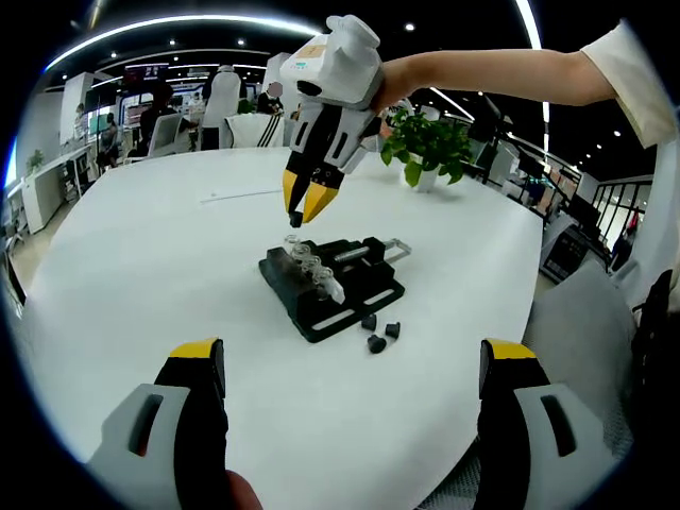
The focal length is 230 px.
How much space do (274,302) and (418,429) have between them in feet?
0.642

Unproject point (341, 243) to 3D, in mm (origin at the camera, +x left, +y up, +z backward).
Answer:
(10, 7, -354)

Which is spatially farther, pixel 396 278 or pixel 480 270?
pixel 480 270

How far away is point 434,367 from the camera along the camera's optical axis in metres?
0.200

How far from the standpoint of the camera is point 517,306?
31.5 centimetres

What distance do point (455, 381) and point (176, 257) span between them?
1.241 feet

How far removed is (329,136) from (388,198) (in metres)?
0.440

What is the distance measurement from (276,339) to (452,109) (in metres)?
6.087

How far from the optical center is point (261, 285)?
0.834ft

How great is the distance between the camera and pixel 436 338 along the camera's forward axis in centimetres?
23.5

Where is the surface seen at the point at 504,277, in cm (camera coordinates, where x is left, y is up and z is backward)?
(-32.7, -6.2, -38.9)

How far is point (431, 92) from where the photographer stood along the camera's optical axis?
4330 mm

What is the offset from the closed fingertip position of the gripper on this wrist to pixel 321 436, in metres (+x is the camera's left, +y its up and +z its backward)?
(0.024, -0.085, -0.011)

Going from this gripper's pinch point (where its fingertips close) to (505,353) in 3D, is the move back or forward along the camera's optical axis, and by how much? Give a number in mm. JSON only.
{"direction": "back", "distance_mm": 37}

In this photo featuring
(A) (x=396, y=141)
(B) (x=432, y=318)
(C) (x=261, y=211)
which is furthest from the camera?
(A) (x=396, y=141)

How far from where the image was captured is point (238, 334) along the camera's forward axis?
189mm

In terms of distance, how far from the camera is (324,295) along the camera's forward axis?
22.1cm

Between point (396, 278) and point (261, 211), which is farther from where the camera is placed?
point (261, 211)

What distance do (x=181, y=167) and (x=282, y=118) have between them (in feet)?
2.072

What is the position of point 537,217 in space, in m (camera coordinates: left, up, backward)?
(-1.377, 0.226, -1.207)

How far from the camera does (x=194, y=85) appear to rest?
3431mm

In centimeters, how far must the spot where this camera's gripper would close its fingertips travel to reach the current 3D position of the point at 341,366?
8.8

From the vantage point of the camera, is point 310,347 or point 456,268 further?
point 456,268

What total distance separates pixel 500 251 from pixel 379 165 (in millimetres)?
767

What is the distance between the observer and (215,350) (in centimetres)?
8.1

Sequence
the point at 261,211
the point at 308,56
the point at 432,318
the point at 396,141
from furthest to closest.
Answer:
the point at 396,141
the point at 261,211
the point at 432,318
the point at 308,56

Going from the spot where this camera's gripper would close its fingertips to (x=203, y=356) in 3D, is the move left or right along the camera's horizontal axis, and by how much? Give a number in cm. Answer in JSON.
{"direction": "left", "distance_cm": 6.5}
